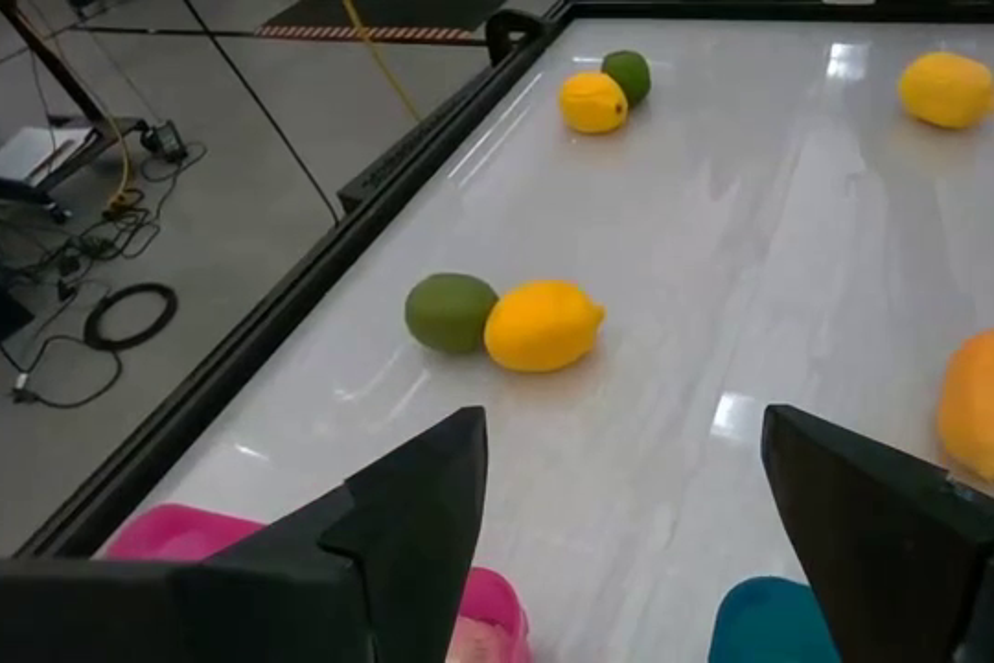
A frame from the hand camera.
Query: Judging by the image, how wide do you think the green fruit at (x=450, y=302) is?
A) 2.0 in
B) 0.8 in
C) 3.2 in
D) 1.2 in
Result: A)
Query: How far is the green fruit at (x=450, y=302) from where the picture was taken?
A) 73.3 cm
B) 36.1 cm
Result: B)
